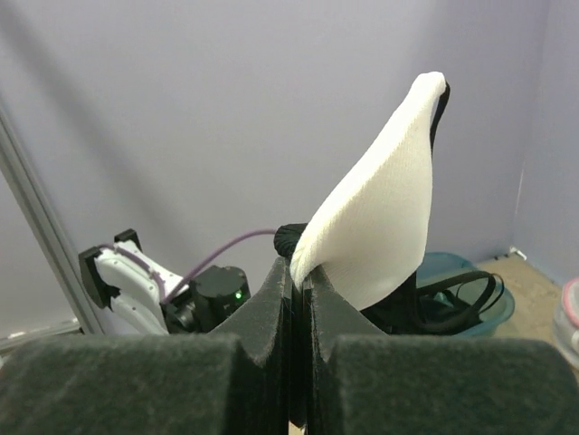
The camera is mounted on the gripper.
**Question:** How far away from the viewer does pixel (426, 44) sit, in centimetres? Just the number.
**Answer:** 75.0

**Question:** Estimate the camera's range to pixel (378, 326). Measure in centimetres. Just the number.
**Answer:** 77.6

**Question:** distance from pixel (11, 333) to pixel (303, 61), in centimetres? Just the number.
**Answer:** 102.7

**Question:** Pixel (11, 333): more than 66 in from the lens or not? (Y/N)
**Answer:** N

